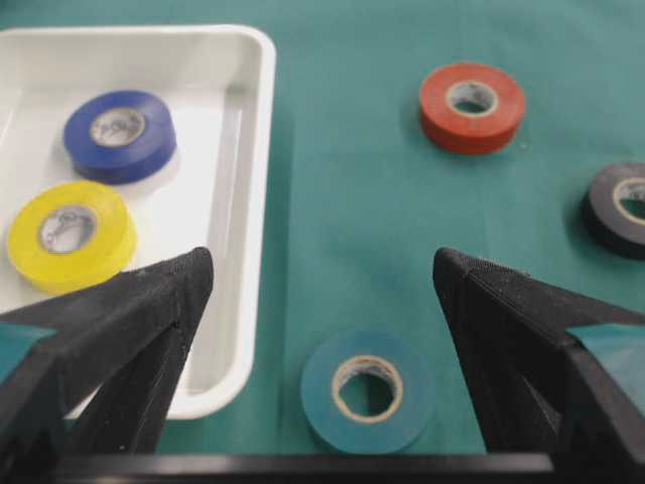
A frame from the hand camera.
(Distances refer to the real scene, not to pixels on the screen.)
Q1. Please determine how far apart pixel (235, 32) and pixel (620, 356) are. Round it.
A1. 43 cm

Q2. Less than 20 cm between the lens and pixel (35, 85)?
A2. no

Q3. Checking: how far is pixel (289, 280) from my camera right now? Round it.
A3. 40 cm

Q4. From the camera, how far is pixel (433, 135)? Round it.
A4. 46 cm

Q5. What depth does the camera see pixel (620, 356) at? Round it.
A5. 9 cm

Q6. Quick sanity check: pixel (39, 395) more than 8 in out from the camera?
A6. no

